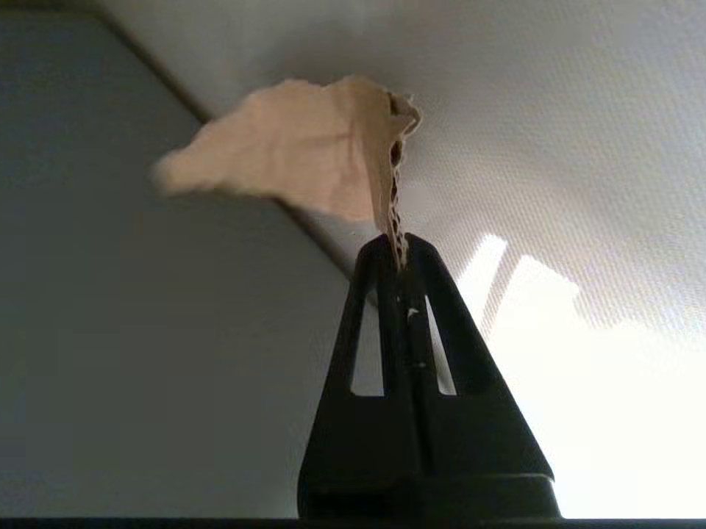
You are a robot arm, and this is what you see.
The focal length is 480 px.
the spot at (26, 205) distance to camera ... 7.1 inches.
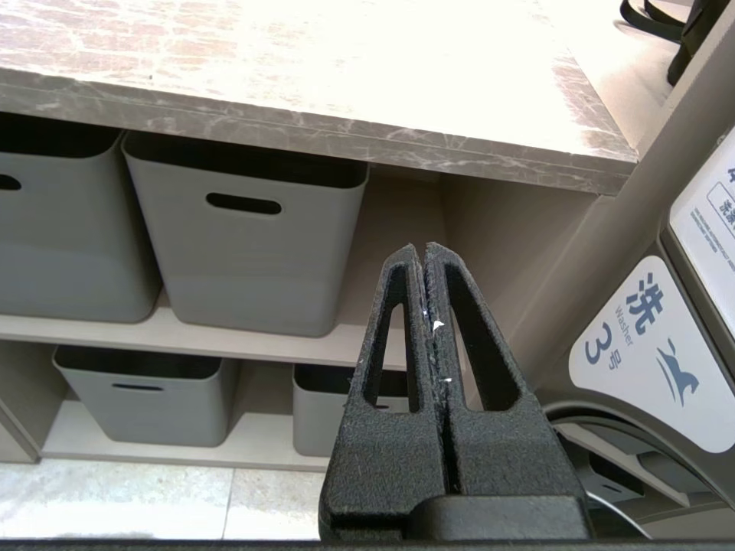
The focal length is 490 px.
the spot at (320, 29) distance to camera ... 18.9 inches.
